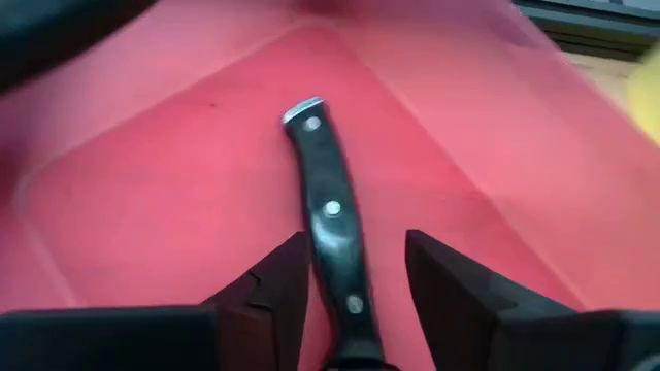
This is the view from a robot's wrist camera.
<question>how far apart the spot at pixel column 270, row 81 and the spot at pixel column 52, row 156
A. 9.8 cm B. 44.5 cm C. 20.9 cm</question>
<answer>A</answer>
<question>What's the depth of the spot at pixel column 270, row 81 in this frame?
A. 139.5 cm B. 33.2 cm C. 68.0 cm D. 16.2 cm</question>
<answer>D</answer>
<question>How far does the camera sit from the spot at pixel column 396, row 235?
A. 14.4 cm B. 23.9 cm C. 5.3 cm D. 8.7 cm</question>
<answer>A</answer>
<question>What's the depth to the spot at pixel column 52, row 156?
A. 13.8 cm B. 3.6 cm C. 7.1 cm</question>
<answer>A</answer>
